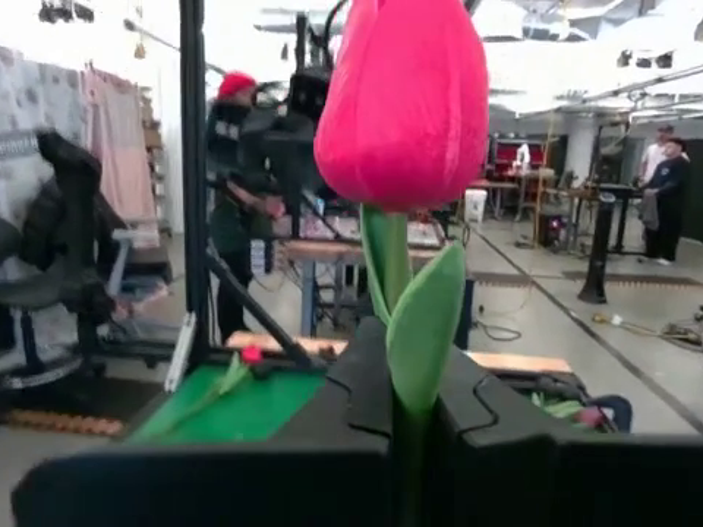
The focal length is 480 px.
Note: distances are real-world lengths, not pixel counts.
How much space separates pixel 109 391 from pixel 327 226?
1.459 m

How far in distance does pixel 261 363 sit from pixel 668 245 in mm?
5979

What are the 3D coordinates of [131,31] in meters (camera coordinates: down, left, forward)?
(-1.951, 1.853, 3.887)

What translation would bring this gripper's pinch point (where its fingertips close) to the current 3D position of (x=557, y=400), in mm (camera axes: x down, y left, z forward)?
(220, -350, 727)

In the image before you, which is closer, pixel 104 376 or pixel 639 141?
pixel 104 376

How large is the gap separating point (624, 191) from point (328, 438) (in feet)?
19.450

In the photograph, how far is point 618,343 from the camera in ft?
11.384

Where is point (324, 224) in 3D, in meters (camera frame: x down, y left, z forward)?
(-0.204, 0.144, 2.494)

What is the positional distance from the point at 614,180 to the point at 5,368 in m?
5.956

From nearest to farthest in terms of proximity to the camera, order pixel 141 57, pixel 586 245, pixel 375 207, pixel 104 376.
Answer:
pixel 375 207 → pixel 104 376 → pixel 141 57 → pixel 586 245

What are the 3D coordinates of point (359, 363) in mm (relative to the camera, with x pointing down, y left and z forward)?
(17, -1, 79)

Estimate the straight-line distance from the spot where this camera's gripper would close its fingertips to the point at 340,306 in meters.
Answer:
3.320

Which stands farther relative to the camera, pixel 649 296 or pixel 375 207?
pixel 649 296

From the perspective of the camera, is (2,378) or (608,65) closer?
(2,378)

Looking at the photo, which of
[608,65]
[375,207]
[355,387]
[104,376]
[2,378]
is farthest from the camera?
[608,65]

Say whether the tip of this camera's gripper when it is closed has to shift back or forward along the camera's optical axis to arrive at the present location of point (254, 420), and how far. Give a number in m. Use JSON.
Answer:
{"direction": "forward", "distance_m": 0.661}

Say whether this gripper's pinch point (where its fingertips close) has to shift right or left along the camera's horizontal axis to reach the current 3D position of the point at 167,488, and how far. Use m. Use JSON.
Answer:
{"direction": "left", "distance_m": 0.020}

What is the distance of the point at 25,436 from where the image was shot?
2.084m

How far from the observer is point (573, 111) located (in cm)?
549.8

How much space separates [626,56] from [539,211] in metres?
1.913

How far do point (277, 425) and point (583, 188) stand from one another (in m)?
5.633

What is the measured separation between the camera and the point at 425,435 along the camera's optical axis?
74 mm

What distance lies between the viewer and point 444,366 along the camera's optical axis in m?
0.075

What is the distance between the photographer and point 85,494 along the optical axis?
35 millimetres

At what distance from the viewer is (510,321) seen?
3832 mm

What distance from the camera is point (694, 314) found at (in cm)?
412.3

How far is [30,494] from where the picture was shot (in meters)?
0.035
